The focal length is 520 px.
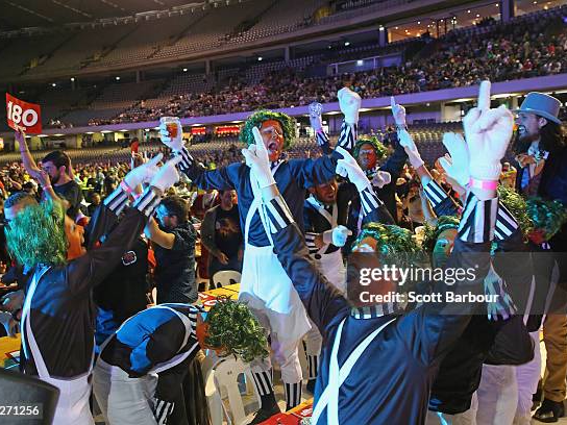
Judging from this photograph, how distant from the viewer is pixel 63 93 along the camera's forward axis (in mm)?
44516

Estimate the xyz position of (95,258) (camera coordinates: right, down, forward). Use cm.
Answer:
(-86, 21, 238)

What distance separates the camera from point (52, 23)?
4459 centimetres

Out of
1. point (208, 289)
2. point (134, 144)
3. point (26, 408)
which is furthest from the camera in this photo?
point (208, 289)

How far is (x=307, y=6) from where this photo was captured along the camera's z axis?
116ft

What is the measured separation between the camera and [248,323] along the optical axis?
2684 millimetres

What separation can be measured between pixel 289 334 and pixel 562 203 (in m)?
1.83

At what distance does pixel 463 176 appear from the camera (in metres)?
1.76

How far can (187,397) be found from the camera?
315cm

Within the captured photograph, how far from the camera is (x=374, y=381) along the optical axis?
160 cm

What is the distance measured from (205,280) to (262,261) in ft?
13.1

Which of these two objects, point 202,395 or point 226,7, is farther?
point 226,7

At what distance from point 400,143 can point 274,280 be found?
122 centimetres

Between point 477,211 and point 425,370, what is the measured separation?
501mm

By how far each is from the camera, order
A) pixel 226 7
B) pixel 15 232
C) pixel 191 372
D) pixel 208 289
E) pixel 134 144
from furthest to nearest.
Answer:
pixel 226 7 > pixel 208 289 > pixel 134 144 > pixel 191 372 > pixel 15 232

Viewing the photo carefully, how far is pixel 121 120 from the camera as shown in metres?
38.1

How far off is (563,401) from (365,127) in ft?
86.4

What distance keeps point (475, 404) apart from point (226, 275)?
372cm

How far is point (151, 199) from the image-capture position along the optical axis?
2588 millimetres

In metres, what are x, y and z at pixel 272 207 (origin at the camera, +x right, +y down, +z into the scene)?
(-0.04, -0.02, 1.99)

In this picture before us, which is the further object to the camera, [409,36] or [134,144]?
[409,36]

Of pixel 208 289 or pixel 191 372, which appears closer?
pixel 191 372

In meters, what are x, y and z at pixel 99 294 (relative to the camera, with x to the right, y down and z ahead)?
(-1.25, 0.56, 3.52)
